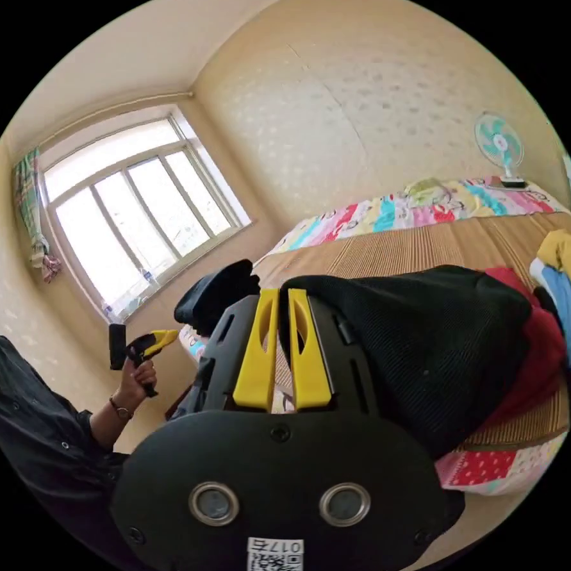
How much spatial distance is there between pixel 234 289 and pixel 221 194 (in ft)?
6.37

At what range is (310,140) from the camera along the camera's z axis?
61.16 inches

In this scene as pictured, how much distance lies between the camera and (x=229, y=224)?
7.689 ft

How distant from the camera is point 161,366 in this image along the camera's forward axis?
143.7 centimetres

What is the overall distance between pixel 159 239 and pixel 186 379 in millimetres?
1562

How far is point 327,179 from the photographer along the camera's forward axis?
175.8 cm

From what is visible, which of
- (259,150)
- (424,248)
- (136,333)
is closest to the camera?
(424,248)

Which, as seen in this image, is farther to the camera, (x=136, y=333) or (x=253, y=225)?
(x=253, y=225)

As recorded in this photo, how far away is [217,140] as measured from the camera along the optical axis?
1.96 metres

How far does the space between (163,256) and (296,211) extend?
5.552ft

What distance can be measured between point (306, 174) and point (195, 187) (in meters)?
1.44

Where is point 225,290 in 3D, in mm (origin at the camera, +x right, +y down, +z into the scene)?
(-285, 23, 839)

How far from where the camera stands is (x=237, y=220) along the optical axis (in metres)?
2.35

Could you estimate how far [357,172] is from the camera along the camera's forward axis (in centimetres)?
154.1

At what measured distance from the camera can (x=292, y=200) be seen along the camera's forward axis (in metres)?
2.15

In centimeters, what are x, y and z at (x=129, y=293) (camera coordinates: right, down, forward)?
(-160.9, 5.6, 145.7)

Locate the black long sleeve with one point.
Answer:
(414, 352)

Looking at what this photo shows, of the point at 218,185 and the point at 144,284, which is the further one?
the point at 218,185
